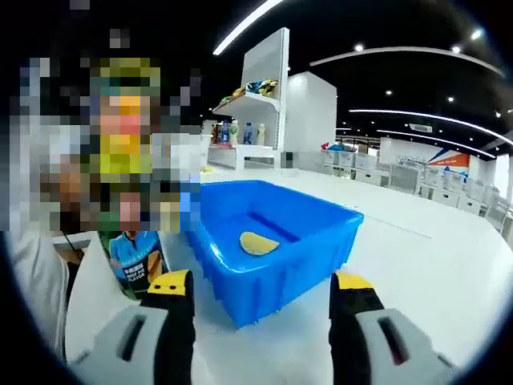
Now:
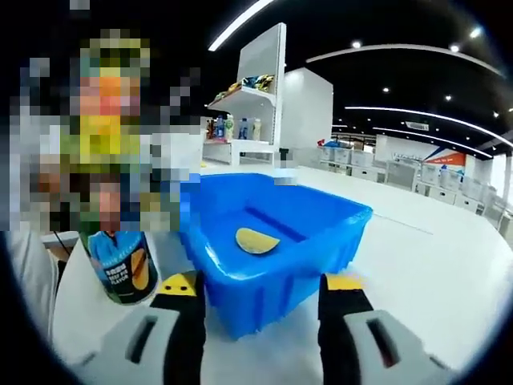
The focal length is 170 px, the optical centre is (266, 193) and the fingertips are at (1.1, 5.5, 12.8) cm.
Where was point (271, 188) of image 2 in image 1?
[272, 193]
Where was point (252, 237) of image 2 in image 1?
[254, 241]
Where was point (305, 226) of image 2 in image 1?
[301, 229]
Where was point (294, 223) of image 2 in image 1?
[292, 227]
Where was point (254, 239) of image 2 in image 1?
[256, 242]
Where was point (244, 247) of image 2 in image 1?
[247, 249]
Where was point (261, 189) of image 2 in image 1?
[263, 195]
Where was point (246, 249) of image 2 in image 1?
[249, 251]
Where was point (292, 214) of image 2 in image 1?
[288, 218]
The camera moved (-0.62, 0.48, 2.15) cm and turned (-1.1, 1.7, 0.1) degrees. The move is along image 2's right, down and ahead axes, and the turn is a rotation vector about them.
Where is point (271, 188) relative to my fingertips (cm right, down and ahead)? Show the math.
In image 1: (272, 193)
Lens distortion: small
Without the rotation = (272, 193) rotated by (1.1, -1.7, -0.1) degrees = (267, 190)
Parallax in x = 267 - 271 = -4 px, too small to triangulate
Estimated depth ≈ 27.9 cm
Right of the camera = (x - centre x) × depth / focal length = (271 - 266) × 27.9 / 170 = 0.8 cm
Down from the camera = (y - centre y) × depth / focal length = (188 - 193) × 27.9 / 170 = -0.8 cm
Offset = (right, down, depth) - fingertips = (0.8, -0.8, 27.9) - (1.1, 5.5, 12.8) = (-0.3, -6.3, 15.1) cm
Would the fingertips close on that exact spot? no
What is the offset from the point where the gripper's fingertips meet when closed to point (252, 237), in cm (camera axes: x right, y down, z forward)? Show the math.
In image 1: (254, 241)
Lens distortion: small
Without the rotation = (254, 241) rotated by (1.1, -1.7, -0.1) degrees = (249, 238)
Parallax in x = 249 - 252 = -3 px, too small to triangulate
Estimated depth ≈ 20.5 cm
Right of the camera ≈ -1.8 cm
Down from the camera ≈ 5.5 cm
Offset = (right, down, depth) - fingertips = (-1.8, 5.5, 20.5) - (1.1, 5.5, 12.8) = (-2.9, 0.0, 7.7) cm
Would the fingertips close on that exact spot? no
